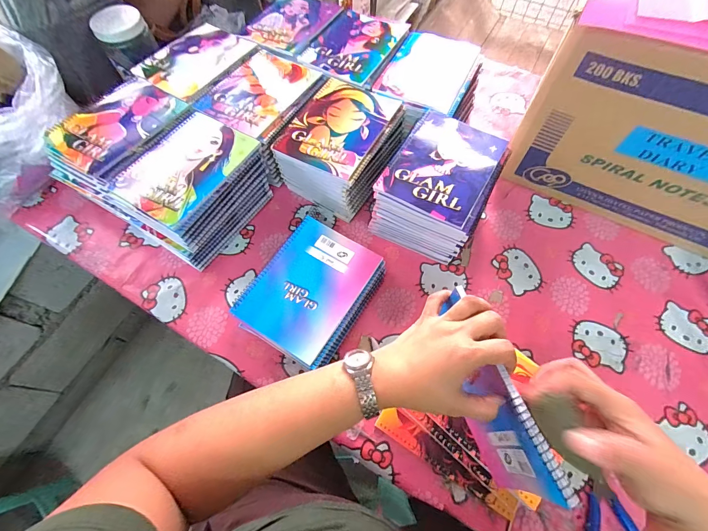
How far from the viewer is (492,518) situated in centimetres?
41.6

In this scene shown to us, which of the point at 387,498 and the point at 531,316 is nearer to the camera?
the point at 531,316

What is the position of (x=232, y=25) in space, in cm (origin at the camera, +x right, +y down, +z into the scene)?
(-30.1, -59.5, 81.6)

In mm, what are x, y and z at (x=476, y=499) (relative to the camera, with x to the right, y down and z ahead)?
(158, 300, 424)

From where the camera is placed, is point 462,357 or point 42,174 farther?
point 42,174

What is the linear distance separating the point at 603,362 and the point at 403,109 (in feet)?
1.721

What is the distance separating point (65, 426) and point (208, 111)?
1158mm

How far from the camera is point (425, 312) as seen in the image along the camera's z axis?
350mm

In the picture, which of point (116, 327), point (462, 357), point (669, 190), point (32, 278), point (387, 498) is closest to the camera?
point (462, 357)

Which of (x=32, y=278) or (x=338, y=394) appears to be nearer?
(x=338, y=394)

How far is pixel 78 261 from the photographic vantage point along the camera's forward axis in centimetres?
58.9

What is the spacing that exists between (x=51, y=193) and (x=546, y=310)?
3.138 ft

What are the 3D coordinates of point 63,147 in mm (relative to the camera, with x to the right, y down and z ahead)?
(-494, -200, 561)

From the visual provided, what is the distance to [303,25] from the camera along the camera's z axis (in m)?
0.697

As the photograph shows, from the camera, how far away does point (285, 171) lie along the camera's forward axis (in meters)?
0.601

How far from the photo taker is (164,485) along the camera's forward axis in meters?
0.249

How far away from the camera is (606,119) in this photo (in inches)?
18.90

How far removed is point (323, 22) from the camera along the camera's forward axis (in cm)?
70.1

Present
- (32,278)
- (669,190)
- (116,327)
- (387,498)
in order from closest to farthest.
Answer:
1. (669,190)
2. (387,498)
3. (32,278)
4. (116,327)

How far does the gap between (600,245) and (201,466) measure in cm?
68.5

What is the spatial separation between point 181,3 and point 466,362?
3.439ft

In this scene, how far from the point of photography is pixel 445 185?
507 mm

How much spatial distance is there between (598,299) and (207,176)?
2.193 ft
